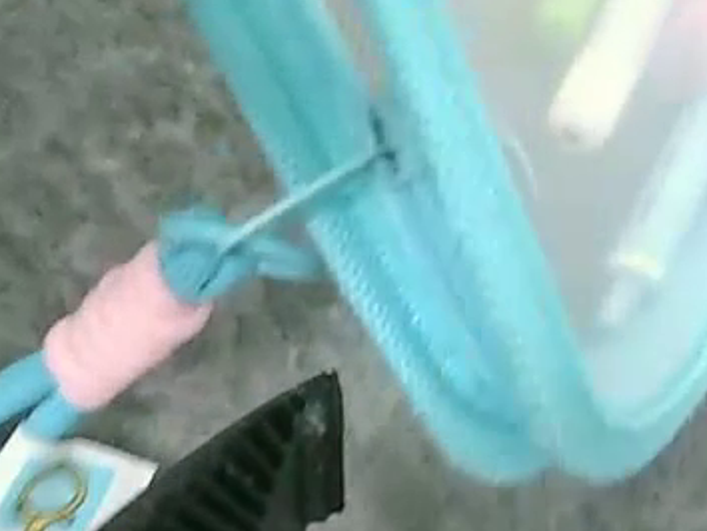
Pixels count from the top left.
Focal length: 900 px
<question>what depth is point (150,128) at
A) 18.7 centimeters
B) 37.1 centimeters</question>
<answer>A) 18.7 centimeters</answer>
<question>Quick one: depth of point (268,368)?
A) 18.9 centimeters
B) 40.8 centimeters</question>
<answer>A) 18.9 centimeters</answer>
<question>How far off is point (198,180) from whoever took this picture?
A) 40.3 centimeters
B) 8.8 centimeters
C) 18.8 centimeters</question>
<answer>C) 18.8 centimeters</answer>
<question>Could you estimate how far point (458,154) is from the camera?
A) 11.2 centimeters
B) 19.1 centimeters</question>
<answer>A) 11.2 centimeters</answer>
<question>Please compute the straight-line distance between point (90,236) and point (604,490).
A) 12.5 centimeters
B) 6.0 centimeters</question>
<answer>A) 12.5 centimeters</answer>
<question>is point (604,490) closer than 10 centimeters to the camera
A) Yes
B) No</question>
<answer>B) No</answer>
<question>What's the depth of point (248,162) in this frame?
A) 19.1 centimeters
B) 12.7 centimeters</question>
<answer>A) 19.1 centimeters</answer>
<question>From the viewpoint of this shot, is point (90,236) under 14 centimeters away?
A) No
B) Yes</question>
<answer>A) No</answer>
